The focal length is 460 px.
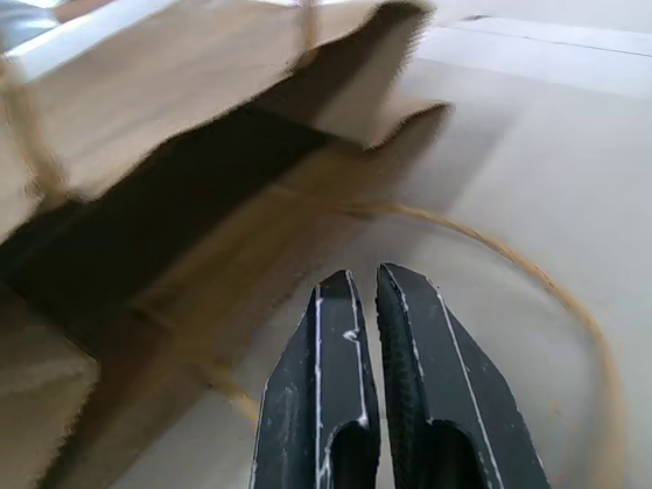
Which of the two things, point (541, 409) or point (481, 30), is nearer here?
point (541, 409)

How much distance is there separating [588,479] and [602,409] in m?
0.017

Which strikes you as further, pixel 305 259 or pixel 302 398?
pixel 305 259

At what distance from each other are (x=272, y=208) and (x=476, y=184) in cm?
7.6

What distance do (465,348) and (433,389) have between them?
10mm

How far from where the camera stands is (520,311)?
0.129 m

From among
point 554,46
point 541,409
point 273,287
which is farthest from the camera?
point 554,46

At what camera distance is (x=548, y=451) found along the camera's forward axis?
104 millimetres

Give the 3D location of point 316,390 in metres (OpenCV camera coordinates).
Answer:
(-0.001, 0.019, 0.062)

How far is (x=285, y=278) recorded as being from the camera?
156 mm

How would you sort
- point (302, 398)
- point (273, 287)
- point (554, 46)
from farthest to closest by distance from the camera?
point (554, 46), point (273, 287), point (302, 398)

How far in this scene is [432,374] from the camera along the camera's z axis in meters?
0.065

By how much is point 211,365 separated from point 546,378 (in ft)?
0.304

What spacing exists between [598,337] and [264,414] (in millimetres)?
97

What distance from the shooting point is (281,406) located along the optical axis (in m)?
0.062

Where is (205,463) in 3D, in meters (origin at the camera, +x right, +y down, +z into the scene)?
(-0.031, 0.057, 0.120)

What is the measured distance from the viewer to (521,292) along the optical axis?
13.2 cm

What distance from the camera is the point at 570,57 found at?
208 mm

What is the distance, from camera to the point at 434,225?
157 millimetres

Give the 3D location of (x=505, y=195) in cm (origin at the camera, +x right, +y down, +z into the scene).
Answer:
(6.2, -1.7, 15.8)

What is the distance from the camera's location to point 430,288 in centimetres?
8.2

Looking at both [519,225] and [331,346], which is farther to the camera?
[519,225]

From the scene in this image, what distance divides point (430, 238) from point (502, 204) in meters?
0.027
